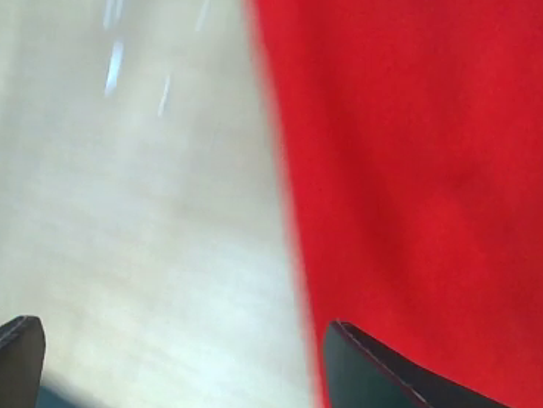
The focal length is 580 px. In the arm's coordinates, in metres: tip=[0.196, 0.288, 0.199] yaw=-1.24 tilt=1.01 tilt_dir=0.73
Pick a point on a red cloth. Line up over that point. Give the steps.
Red cloth: pixel (464, 61)
Going straight down, the gripper lands at: (363, 309)
Error right in the image ≈ 0.049 m
Error up in the image ≈ 0.119 m
Image right, in the arm's axes = (cos(yaw), sin(yaw)) = (cos(-1.24), sin(-1.24)) = (0.325, -0.946)
Image up, in the arm's axes = (-sin(yaw), cos(yaw)) = (0.946, 0.325)
Move = error right * image right + error up * image up = 0.049 * (0.325, -0.946) + 0.119 * (0.946, 0.325) = (0.128, -0.008) m
Target = tip + move = (0.196, 0.288) + (0.128, -0.008) = (0.324, 0.280) m
Length of the move = sqrt(0.128^2 + (-0.008)^2) = 0.128 m
Already lined up (within 0.02 m)? 0.128 >= 0.02, so no
